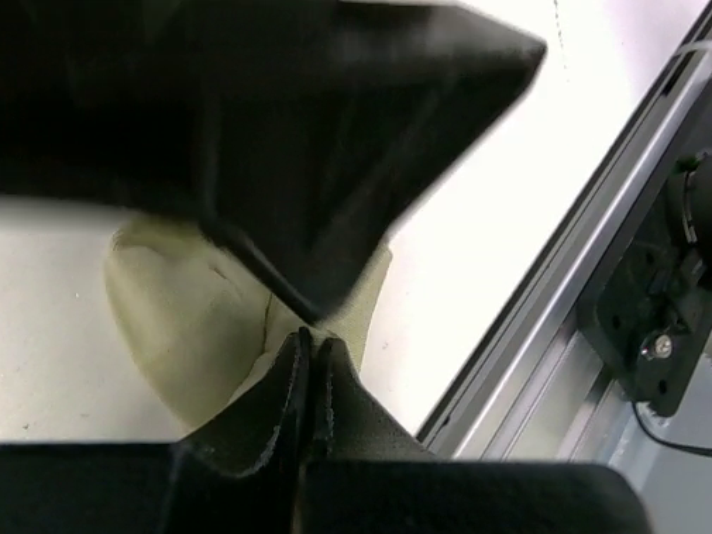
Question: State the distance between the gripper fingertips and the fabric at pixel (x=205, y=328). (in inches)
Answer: 1.2 inches

